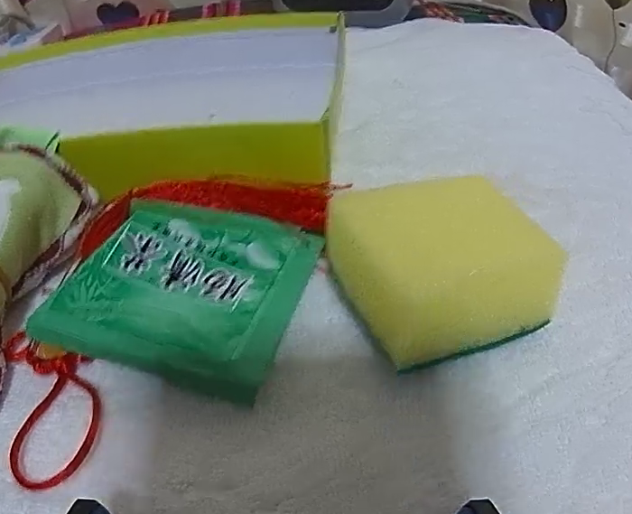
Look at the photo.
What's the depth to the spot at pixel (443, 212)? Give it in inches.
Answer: 6.0 in
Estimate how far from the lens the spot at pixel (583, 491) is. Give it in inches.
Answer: 4.6 in
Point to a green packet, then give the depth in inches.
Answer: (183, 293), 6.5 in
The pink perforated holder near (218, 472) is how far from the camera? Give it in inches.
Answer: not found
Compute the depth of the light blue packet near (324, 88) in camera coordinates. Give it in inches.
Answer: not visible
